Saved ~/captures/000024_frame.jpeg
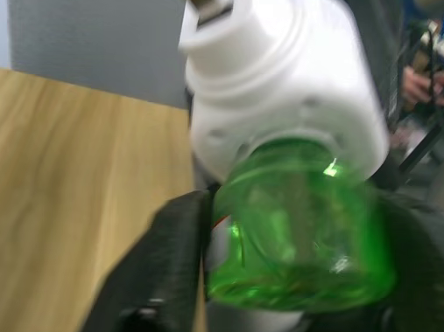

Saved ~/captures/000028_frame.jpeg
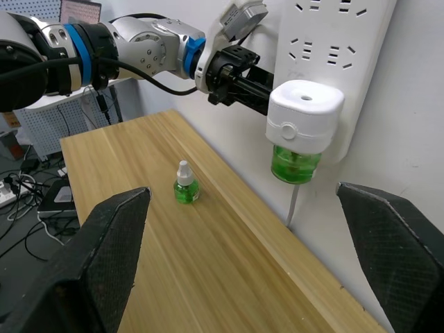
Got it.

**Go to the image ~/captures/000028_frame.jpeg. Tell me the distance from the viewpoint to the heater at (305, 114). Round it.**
It's about 21 centimetres away.

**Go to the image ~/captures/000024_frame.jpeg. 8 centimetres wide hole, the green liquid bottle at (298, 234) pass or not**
Yes.

